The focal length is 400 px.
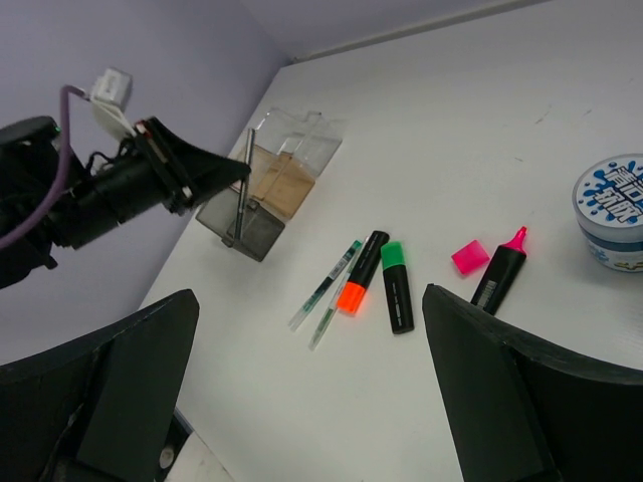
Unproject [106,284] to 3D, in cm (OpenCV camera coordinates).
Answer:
(-43.6, 8.2, 79.5)

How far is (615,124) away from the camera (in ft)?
1.21

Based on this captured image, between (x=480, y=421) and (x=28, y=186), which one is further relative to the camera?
(x=28, y=186)

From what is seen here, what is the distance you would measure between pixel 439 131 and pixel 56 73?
647mm

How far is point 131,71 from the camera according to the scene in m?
0.74

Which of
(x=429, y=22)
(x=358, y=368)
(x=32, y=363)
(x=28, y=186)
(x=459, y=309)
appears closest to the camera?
(x=32, y=363)

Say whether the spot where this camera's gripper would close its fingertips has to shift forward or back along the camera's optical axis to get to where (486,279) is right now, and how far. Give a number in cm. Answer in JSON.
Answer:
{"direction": "forward", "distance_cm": 21.5}

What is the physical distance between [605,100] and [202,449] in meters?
0.61

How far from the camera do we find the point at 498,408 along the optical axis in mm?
86

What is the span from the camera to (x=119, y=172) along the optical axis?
0.39 metres

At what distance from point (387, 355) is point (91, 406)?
14.04 inches

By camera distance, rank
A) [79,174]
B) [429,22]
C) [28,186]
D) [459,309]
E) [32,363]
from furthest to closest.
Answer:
[429,22], [79,174], [28,186], [459,309], [32,363]

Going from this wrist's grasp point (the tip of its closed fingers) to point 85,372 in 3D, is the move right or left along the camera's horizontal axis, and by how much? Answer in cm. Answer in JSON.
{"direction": "left", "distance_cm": 4.3}

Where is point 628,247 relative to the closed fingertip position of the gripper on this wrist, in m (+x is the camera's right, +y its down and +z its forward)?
(0.220, -0.017, 0.127)

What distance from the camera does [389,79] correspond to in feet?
2.07

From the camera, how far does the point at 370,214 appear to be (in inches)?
20.41

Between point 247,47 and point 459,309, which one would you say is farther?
point 247,47

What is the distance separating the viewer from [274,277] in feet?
1.92

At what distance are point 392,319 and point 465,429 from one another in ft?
1.01

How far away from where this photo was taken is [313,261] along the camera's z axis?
1.788 feet

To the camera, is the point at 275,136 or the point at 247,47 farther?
the point at 247,47

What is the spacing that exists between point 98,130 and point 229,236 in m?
0.35

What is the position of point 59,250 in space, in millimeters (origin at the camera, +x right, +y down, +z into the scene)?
(-490, 12, 730)

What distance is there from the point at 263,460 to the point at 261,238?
30.4 centimetres

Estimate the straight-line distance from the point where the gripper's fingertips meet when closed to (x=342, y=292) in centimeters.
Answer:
32.5

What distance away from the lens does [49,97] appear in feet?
2.21

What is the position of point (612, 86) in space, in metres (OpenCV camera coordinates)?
(0.285, -0.155, 0.386)
